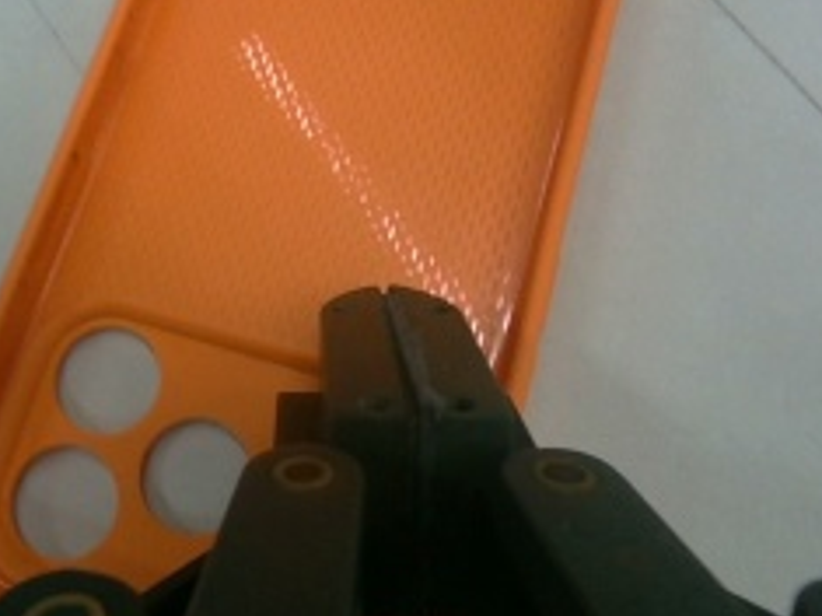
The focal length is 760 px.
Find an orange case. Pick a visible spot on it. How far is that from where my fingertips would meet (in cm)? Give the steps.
Where the fingertips would meet: at (373, 358), depth ≈ 11.2 cm
Orange case: at (323, 148), depth ≈ 12.2 cm
Ahead = object depth - fingertip depth = 12.2 - 11.2 = 1.0 cm
Right of the fingertips ≈ -0.7 cm
Down from the fingertips ≈ -3.3 cm
Straight-line distance = √(ahead² + right² + down²) = √(1.0² + (-0.7)² + (-3.3)²) = 3.5 cm
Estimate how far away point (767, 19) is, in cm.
12.1
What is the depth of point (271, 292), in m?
0.118
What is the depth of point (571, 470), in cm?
7.2
